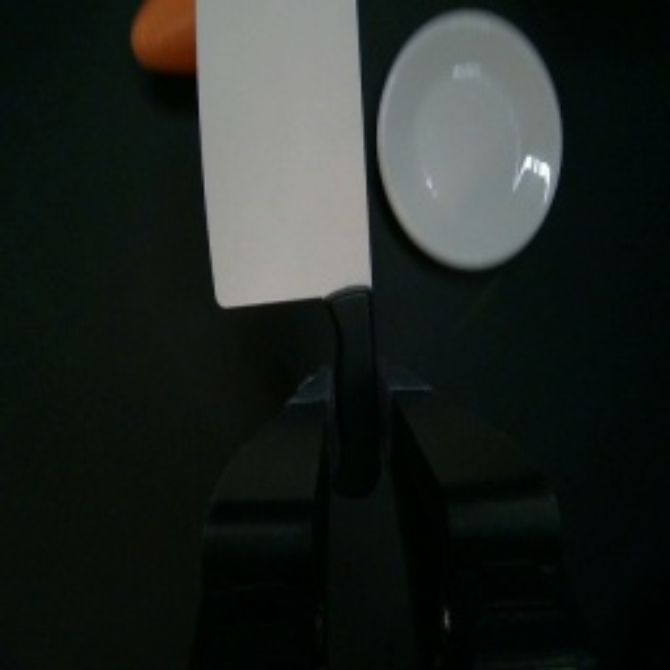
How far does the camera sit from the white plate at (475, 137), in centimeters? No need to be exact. 22 cm.
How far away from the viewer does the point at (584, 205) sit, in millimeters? 223 mm.
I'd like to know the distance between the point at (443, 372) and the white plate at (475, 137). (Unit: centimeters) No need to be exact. 10 cm.
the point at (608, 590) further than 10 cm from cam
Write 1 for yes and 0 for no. 1
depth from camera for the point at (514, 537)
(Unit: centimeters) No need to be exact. 7 cm.
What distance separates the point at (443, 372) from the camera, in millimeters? 215 mm.
